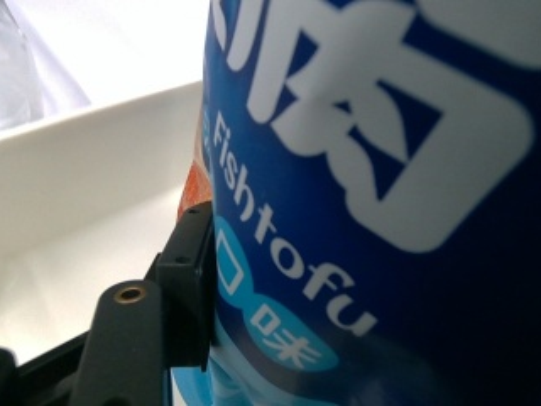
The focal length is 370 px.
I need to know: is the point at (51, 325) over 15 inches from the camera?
no

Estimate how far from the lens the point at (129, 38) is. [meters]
Around 0.347 meters.

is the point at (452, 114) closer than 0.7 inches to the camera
no

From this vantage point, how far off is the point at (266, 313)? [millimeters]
Looks like 68 millimeters.

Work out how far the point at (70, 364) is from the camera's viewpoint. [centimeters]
Looks like 7.0 centimeters.

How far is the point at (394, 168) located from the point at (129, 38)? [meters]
I'd say 0.370 meters.

